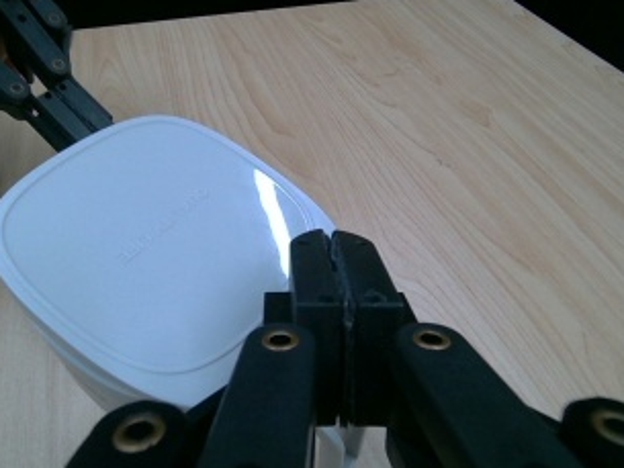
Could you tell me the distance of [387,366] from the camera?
0.262 feet

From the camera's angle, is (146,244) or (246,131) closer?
(146,244)

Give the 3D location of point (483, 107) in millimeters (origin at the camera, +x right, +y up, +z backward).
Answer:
(146, 108, -387)

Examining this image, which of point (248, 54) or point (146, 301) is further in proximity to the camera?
point (248, 54)

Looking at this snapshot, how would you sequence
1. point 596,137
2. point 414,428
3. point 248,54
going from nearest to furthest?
point 414,428, point 596,137, point 248,54

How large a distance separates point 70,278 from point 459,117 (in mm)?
340

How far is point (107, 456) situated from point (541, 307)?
257 mm

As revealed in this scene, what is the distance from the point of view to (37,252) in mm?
106

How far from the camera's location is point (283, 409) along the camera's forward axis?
0.057 m

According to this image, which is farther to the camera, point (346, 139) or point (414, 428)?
point (346, 139)

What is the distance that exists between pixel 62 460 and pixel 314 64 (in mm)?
361

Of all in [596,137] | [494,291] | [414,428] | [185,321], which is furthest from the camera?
[596,137]

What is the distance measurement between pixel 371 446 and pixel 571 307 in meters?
0.144

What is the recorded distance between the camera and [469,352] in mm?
68

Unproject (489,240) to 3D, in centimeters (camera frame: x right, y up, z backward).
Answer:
(11.2, -0.4, -28.7)

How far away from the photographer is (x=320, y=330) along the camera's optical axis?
81 mm

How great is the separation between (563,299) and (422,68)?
25.5 cm

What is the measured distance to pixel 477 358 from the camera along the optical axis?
0.220ft

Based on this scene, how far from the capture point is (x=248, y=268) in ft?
0.411

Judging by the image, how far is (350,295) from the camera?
0.277 feet

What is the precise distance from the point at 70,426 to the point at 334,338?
0.567ft

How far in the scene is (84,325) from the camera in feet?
0.329

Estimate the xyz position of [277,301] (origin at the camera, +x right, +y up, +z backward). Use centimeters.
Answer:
(-0.7, -1.4, -9.1)
